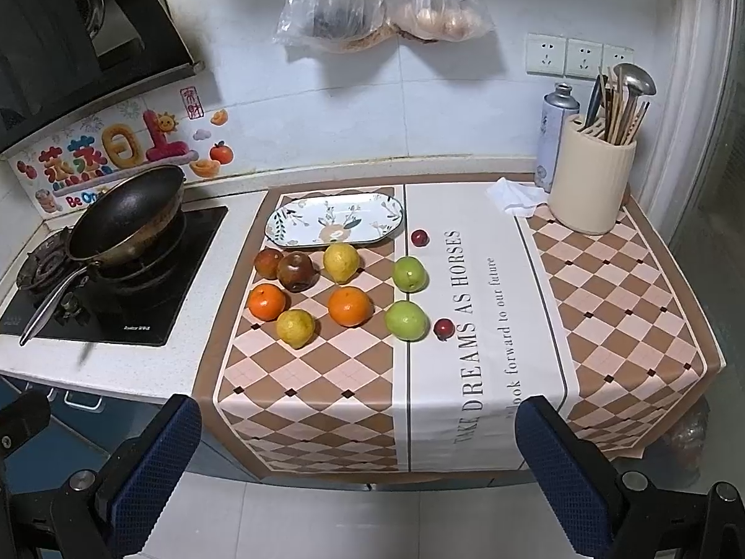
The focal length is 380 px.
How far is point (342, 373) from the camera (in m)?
0.54
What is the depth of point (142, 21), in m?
0.49
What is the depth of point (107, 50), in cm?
54.6
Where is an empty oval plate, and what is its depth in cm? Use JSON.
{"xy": [335, 223], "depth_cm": 76.2}
